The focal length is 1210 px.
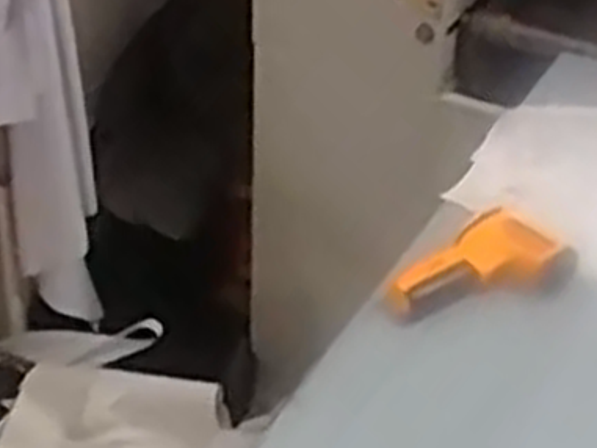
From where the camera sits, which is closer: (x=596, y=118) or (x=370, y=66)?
(x=596, y=118)

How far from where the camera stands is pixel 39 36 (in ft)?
5.51

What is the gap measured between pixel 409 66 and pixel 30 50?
53.1 centimetres

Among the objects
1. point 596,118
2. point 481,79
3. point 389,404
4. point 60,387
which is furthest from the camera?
point 60,387

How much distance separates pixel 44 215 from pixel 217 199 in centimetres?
33.4

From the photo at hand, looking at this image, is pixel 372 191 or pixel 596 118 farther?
pixel 372 191

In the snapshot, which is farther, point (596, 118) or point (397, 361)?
point (596, 118)

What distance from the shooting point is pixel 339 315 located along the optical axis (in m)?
1.72

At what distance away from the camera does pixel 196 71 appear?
6.996ft

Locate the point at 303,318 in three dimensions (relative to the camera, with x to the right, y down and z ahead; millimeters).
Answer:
(7, 139, 1780)

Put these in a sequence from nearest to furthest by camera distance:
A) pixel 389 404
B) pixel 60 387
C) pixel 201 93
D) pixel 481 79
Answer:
pixel 389 404 < pixel 481 79 < pixel 60 387 < pixel 201 93

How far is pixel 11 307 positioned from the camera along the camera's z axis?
194.1 cm

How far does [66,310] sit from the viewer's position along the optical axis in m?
1.92

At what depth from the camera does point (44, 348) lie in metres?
1.94

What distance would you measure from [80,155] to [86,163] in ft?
0.06

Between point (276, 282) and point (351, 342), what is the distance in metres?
0.89

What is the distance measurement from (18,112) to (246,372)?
20.41 inches

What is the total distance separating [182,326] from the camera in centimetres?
189.0

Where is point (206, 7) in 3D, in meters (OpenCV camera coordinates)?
(-0.163, -0.384, 2.140)

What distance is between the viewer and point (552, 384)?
0.93m

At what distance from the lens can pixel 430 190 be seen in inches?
60.49

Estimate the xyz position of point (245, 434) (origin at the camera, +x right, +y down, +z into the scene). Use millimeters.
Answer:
(-77, 306, 1776)

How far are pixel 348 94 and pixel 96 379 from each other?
1.937 ft
